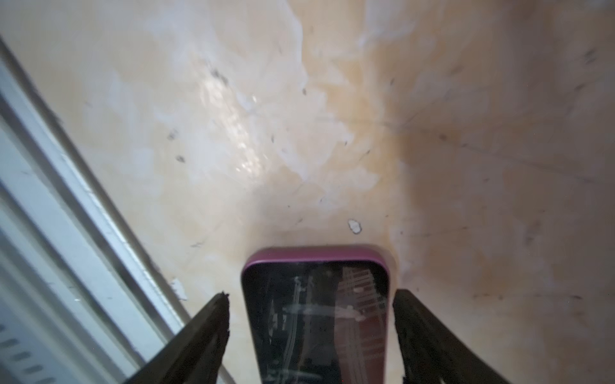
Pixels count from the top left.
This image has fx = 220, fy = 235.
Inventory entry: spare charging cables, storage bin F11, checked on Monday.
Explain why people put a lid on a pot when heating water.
A lid traps heat and steam, so the water heats up faster.

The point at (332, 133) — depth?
About 0.093 m from the camera.

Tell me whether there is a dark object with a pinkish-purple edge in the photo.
Yes, there is.

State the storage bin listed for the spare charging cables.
The spare charging cables are listed in storage bin F11.

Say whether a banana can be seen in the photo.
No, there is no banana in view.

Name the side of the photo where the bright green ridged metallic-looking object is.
It's on the left, but it's grey, not bright green.

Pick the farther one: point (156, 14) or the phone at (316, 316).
The phone at (316, 316) is further away.

